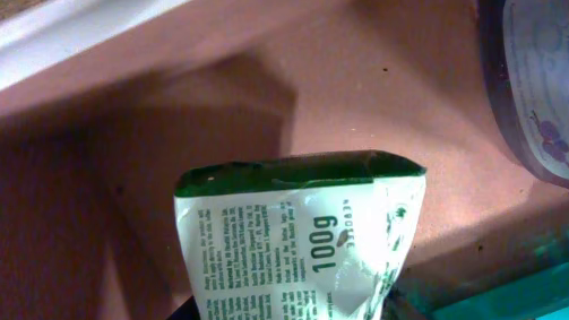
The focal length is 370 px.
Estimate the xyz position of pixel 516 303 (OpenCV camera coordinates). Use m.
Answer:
(0.083, 0.051, 0.125)

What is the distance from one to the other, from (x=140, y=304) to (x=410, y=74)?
119mm

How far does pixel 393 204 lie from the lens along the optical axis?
2.76 inches

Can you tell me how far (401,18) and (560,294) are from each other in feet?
0.361

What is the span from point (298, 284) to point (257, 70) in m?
0.078

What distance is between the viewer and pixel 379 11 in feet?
0.403

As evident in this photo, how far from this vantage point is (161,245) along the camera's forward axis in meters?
0.138

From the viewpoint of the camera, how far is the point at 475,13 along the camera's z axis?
123mm

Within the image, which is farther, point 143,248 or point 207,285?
point 143,248

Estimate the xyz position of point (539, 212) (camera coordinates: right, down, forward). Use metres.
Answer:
(0.099, 0.020, 0.136)

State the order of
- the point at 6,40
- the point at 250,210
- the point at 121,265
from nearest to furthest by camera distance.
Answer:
the point at 6,40 < the point at 250,210 < the point at 121,265

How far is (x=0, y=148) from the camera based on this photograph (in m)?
0.092

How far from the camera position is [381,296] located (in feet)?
0.242

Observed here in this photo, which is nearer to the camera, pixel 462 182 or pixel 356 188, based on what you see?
pixel 356 188

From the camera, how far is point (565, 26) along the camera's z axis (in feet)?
0.276

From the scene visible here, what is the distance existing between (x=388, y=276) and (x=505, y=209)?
0.091 m

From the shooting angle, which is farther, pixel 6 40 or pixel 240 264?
pixel 240 264

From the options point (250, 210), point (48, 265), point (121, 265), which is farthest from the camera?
point (121, 265)

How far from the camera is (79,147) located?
0.129 m

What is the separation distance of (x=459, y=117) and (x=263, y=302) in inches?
3.92

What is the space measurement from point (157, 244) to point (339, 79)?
0.090 meters

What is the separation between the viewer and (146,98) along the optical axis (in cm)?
12.7

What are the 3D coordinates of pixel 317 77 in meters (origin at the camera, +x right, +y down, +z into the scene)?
(0.011, -0.028, 0.127)
